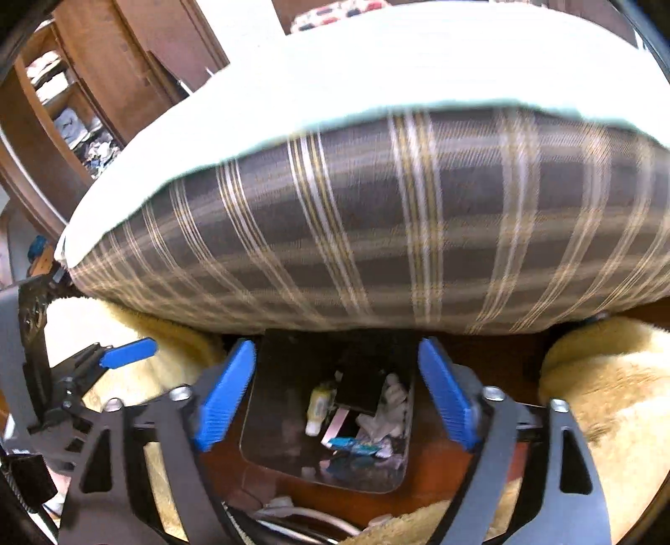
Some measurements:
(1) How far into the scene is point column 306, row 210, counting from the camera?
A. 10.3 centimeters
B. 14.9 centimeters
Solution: A
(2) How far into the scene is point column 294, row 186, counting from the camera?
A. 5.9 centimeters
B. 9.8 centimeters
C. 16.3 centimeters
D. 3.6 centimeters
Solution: B
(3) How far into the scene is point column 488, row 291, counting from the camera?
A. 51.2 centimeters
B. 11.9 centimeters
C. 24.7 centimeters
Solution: B
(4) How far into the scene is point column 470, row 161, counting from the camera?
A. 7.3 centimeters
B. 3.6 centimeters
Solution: A
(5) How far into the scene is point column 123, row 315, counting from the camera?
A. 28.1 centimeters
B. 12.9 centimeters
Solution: A
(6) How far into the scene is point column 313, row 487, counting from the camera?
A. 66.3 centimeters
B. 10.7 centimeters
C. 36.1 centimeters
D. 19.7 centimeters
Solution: C
